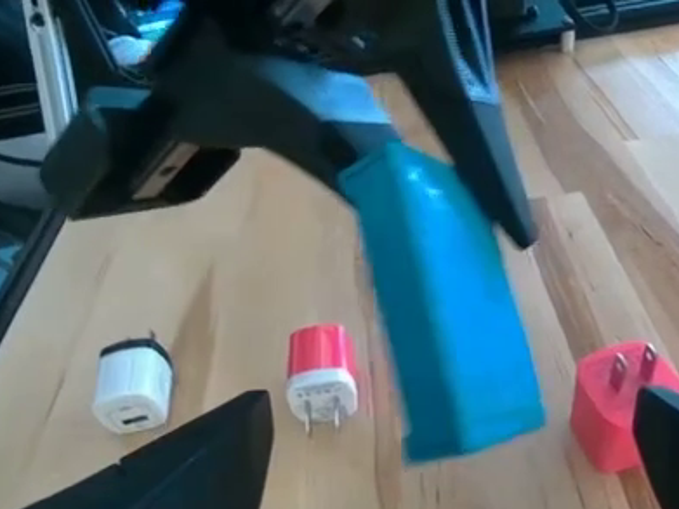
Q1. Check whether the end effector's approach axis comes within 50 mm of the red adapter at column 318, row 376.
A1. no

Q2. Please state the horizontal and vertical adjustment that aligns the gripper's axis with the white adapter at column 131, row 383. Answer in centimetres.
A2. left by 14.0, down by 6.4

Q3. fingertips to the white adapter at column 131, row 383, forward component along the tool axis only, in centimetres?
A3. 13.3

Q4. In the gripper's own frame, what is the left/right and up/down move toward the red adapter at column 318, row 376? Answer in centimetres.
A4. left by 5.1, down by 5.5

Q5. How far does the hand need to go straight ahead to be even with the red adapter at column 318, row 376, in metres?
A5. 0.122

